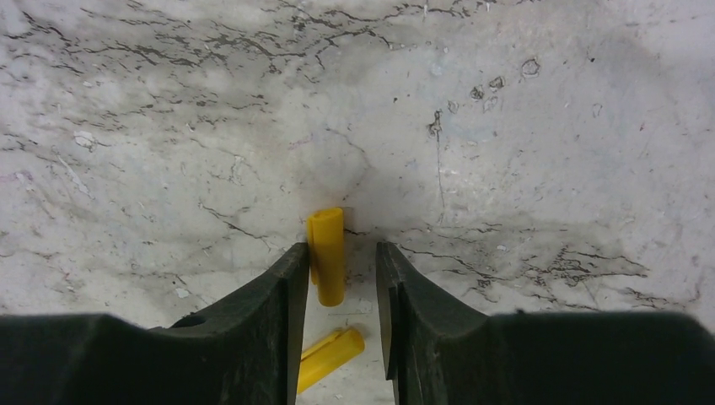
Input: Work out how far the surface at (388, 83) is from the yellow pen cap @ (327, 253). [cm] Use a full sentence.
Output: The actual distance between the surface at (388, 83) and the yellow pen cap @ (327, 253) is close to 6.7 cm.
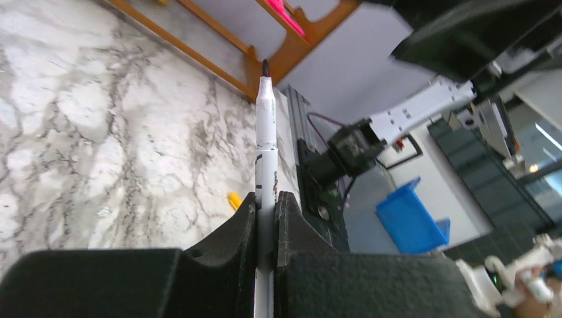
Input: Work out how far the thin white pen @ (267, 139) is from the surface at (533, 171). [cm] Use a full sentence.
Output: The actual distance between the thin white pen @ (267, 139) and the surface at (533, 171) is close to 275.5 cm.
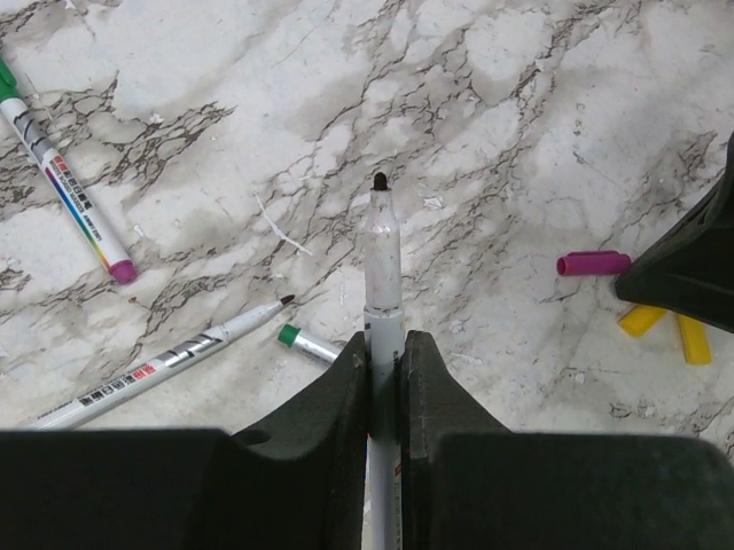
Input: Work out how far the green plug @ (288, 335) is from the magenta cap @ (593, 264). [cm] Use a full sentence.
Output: The actual distance between the green plug @ (288, 335) and the magenta cap @ (593, 264) is close to 16.8 cm.
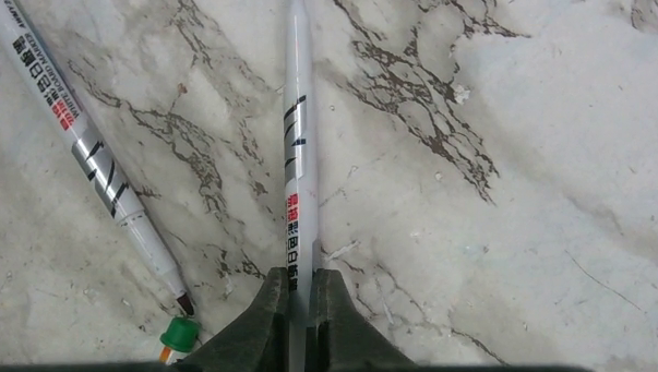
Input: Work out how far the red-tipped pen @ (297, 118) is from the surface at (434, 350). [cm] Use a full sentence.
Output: The actual distance between the red-tipped pen @ (297, 118) and the surface at (434, 350) is close to 9.0 cm.
